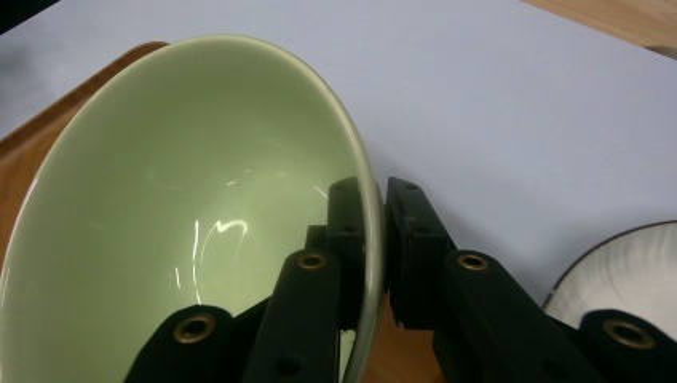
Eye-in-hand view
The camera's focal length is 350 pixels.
(1) Camera-wise, the surface at (227,110) or the surface at (74,47), which is closer?
Solution: the surface at (227,110)
(2) Depth reading at the surface at (459,200)?
Solution: 8.8 inches
(3) Could you tell me how far apart the surface at (99,63) and the surface at (74,47) really are?
Solution: 2.1 inches
